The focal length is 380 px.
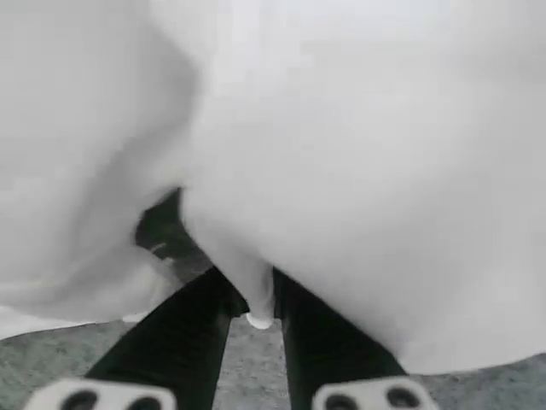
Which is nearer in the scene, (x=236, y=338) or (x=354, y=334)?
(x=354, y=334)

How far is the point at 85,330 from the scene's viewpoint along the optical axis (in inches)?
5.67

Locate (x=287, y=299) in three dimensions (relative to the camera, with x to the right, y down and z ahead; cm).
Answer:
(0.2, 2.7, 10.9)

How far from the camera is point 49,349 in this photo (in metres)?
0.16

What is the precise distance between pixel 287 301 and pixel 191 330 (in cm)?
2.8

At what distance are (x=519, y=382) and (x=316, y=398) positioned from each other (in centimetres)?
10.8

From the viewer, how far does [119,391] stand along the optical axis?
0.237ft

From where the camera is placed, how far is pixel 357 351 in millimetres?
87

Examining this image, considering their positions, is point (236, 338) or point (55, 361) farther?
point (55, 361)

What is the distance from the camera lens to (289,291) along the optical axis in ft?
0.36

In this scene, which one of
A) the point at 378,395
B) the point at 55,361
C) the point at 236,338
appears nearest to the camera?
the point at 378,395

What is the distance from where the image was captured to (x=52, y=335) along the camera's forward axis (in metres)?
0.15

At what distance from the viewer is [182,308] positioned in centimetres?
10.0

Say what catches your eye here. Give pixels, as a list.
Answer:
- white shirt (341, 171)

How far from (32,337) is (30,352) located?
14 millimetres

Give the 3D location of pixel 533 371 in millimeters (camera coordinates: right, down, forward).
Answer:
(90, 59, 136)

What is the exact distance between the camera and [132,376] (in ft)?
0.25
